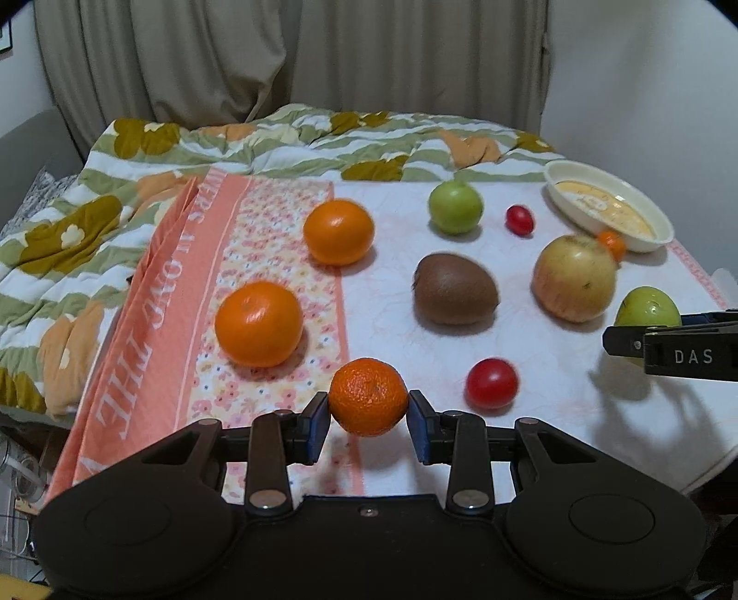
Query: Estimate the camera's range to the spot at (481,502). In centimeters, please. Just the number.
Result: 6.0
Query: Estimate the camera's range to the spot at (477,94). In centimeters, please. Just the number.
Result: 127.2
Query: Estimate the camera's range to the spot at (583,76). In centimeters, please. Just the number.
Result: 85.0
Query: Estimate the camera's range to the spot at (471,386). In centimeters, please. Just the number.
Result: 19.4
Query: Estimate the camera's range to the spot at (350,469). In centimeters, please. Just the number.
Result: 17.8
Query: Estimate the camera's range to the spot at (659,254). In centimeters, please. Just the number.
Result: 32.3
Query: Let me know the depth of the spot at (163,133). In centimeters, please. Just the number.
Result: 79.1
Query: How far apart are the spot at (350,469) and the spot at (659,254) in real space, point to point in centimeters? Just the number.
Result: 44.8
